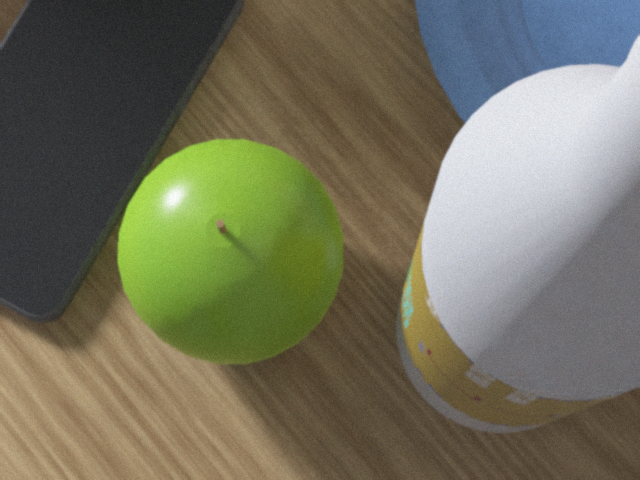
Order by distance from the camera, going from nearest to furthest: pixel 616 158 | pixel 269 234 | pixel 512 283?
pixel 616 158, pixel 512 283, pixel 269 234

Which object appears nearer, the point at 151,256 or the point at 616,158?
the point at 616,158

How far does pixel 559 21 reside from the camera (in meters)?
0.50

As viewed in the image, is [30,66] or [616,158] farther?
[30,66]

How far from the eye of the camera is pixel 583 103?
25.8cm

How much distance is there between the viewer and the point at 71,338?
48.5 centimetres

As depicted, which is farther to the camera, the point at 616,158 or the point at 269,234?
the point at 269,234

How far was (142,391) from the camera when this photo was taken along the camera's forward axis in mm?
481

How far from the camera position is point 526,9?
1.652 feet

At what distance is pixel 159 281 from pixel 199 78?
105mm

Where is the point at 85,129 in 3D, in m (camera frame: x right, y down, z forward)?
(-0.088, -0.041, 0.492)

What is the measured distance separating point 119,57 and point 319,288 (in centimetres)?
13.1

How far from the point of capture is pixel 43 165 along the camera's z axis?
48.9 centimetres

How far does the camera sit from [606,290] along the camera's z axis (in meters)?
0.26

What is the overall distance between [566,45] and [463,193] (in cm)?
23.0

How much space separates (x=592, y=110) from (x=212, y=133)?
0.28m

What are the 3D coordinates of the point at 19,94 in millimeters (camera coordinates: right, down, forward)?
(-113, -55, 495)

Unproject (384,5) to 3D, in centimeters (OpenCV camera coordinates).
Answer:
(2.5, -9.1, 50.9)

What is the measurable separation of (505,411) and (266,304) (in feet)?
0.28

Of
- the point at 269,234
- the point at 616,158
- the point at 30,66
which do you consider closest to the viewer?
the point at 616,158

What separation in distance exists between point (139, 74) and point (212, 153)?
7.7cm

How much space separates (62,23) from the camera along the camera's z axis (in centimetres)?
50.0

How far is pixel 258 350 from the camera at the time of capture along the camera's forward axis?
1.432ft
